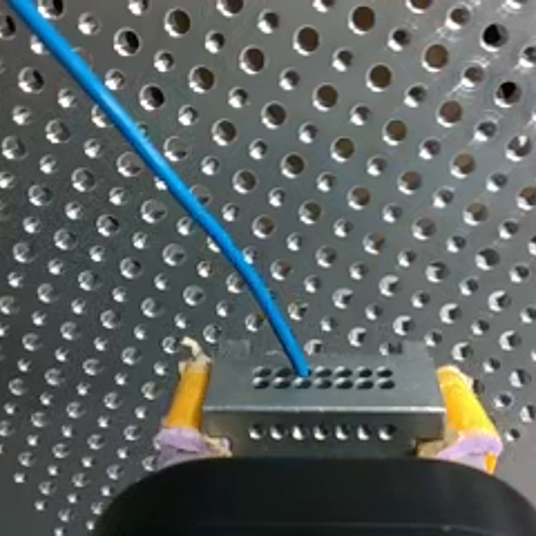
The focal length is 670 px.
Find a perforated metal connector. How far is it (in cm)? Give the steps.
Pixel: (360, 409)
Endpoints: (208, 398), (441, 401)
Span in pixels = sqrt((441 - 208)^2 + (401 - 398)^2) = 233 px
Real span ≈ 3.9 cm
Depth = focal length * real span / span in pixels = 670 * 3.9 / 233 = 11.2 cm
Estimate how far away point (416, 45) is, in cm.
23.1
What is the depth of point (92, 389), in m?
0.313
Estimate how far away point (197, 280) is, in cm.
28.1
